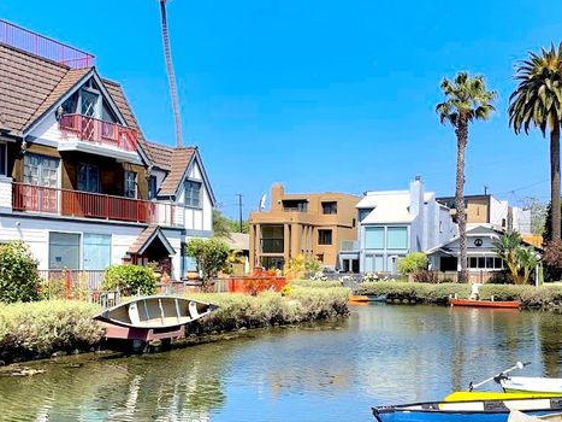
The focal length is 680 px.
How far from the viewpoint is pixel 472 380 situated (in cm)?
2083

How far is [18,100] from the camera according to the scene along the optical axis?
3003 centimetres

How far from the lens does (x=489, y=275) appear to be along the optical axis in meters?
61.9

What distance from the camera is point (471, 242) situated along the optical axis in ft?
218

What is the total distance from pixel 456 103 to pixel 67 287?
138ft

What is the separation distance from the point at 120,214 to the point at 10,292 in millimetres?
9474

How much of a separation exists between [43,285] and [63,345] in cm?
360

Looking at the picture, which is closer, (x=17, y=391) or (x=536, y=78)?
(x=17, y=391)

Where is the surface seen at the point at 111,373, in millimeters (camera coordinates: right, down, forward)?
(-5318, 5081, 21385)

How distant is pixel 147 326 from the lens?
24631mm

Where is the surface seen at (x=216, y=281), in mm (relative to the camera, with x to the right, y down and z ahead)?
(-3333, 3624, 35000)

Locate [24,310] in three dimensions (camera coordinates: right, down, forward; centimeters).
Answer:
(-814, 316, 2180)

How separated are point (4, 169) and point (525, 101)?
44502 mm

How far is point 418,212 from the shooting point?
7380 centimetres

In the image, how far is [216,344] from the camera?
93.4 feet

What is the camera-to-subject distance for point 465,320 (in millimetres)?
41648

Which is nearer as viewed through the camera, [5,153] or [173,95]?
[5,153]

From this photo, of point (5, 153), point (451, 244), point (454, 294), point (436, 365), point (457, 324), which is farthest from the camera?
point (451, 244)

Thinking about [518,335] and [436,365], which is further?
[518,335]

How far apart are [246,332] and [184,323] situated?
680 centimetres

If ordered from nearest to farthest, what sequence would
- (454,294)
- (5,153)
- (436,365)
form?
(436,365)
(5,153)
(454,294)

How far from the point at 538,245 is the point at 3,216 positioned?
56.6 m

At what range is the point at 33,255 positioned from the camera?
28.4 metres
